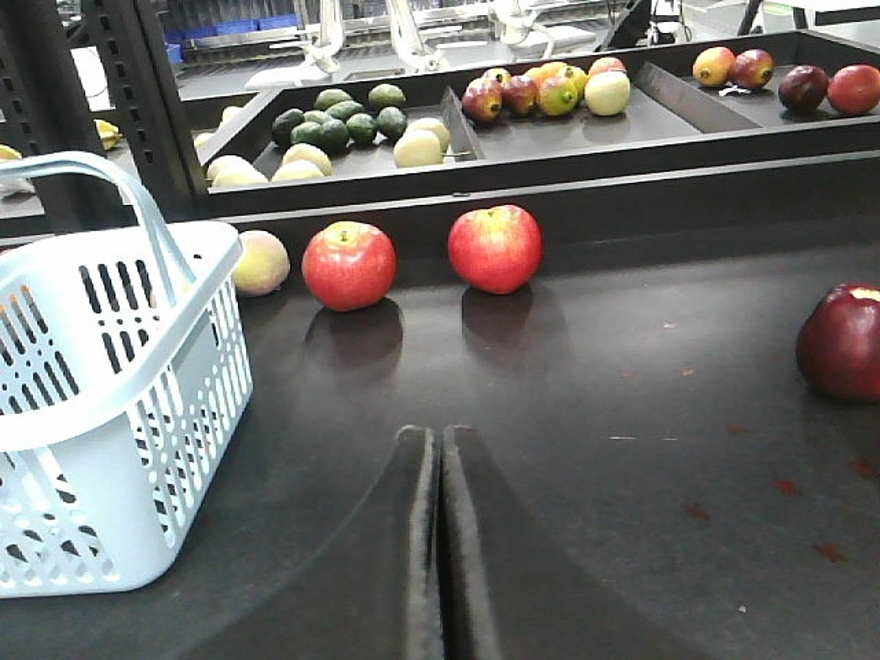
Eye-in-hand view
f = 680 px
**Say someone nudges the basket seen at <127, 384> straight toward the middle of the picture. Would it slide right or left?**
right

**To start with the leftmost of the two items in the image, which should the arm pick up, the handle or the apple?**
the handle

**Suppose two grippers wait at opposite side edges of the image. Which one, left or right, has the shorter reach to the handle?**
left

**Assuming they are the same real size, which would fill less of this camera's frame, the handle or the apple?**
the apple

**Using a heat-style depth colormap where near is light and far is dark, would the apple or the handle be the lighter patch? Answer the handle or the apple.**
the handle

**If the image centre were the origin and the x-axis pointed left, would the basket seen at <127, 384>'s x value be positive or negative?**
positive

